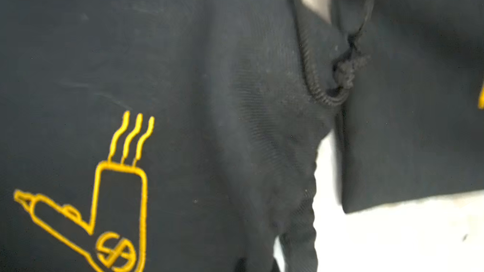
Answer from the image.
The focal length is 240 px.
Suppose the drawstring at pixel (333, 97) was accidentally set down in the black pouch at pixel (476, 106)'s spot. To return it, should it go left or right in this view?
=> Left
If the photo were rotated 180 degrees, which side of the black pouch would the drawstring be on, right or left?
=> Right
